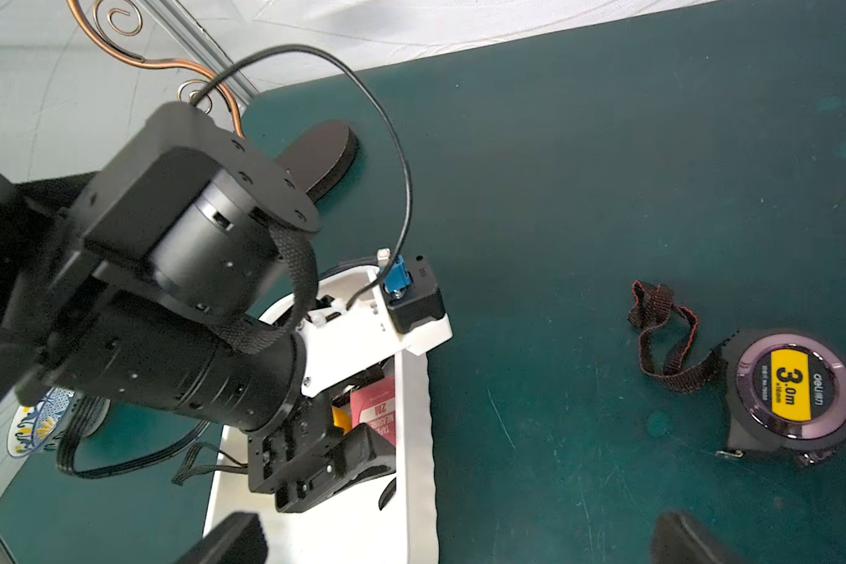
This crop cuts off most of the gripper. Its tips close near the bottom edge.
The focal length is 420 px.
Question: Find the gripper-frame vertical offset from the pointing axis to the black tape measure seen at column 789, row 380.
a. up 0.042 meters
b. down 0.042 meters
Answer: b.

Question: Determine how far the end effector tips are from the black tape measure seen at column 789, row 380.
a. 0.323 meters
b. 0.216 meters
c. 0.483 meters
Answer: b.

